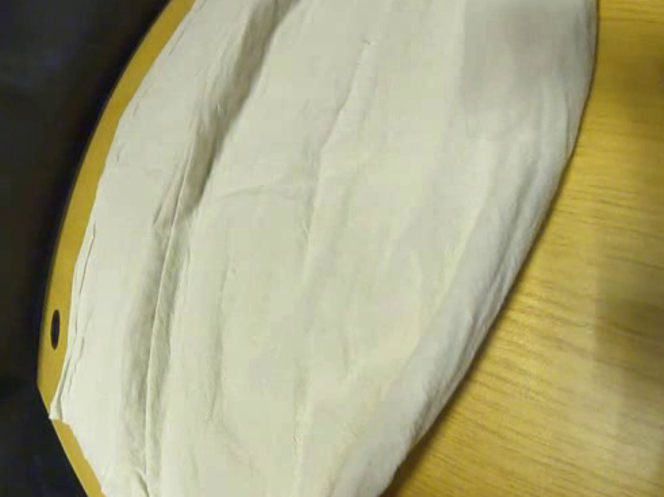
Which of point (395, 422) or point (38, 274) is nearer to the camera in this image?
point (395, 422)

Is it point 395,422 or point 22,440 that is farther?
point 22,440

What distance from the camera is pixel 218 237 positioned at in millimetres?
215

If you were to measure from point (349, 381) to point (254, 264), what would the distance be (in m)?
0.078

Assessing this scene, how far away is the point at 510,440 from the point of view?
98mm

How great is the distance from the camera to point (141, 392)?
0.770 feet

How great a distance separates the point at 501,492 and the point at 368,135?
14.4 cm

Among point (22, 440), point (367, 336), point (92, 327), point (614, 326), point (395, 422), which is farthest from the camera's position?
point (22, 440)

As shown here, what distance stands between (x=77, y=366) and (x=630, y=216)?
439mm

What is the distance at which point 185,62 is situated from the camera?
0.337 meters

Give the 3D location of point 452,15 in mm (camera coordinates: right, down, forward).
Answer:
(44, -107, 144)

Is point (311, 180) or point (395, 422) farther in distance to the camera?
point (311, 180)

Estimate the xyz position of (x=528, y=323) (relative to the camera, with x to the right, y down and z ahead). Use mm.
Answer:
(52, 21, 104)

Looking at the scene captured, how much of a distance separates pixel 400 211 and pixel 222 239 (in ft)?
0.343

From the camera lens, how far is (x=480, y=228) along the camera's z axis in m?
0.114

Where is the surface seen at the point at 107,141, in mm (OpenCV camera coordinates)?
(-277, -166, 479)

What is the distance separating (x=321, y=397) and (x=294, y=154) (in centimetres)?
11.8

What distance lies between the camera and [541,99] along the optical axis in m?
0.111

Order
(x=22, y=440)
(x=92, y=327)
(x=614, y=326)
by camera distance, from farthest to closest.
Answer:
(x=22, y=440) > (x=92, y=327) > (x=614, y=326)

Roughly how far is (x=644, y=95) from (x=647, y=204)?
1.54 inches

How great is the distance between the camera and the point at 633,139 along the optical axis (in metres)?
0.094

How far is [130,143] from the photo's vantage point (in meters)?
0.364

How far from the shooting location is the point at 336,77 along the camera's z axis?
18.6cm
